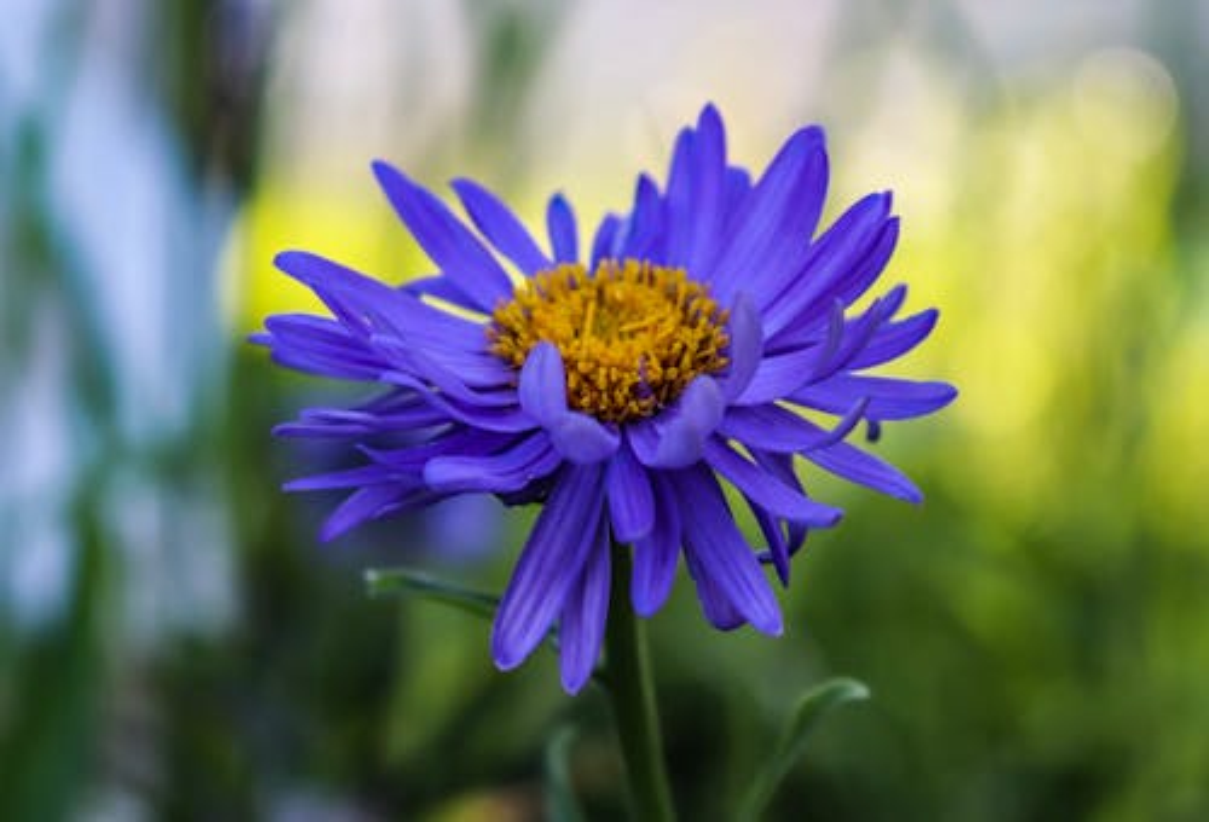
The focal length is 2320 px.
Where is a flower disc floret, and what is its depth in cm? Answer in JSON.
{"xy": [615, 334], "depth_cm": 15.8}
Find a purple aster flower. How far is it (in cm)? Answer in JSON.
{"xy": [622, 378], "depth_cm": 15.2}
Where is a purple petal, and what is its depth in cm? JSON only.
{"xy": [547, 564], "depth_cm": 14.1}
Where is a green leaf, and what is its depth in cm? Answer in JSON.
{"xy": [429, 591], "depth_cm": 14.7}
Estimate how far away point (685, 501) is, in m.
0.144
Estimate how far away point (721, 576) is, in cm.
13.9
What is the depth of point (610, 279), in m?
0.162
